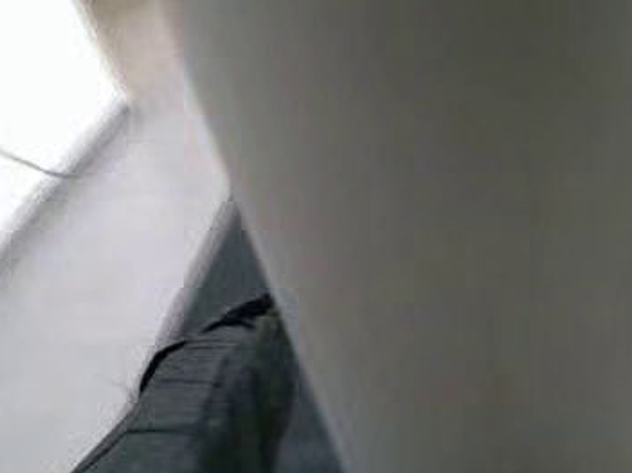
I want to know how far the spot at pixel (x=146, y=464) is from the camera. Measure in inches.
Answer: It's 2.6 inches away.
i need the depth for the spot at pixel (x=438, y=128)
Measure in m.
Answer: I'd estimate 0.044 metres.
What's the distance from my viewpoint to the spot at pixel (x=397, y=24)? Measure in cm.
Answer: Roughly 4.2 centimetres from the viewpoint.
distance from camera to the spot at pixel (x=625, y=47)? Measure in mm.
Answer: Looks like 38 millimetres.
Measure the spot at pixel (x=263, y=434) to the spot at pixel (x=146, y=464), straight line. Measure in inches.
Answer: I get 0.6 inches.
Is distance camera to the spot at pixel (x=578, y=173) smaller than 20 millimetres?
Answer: no
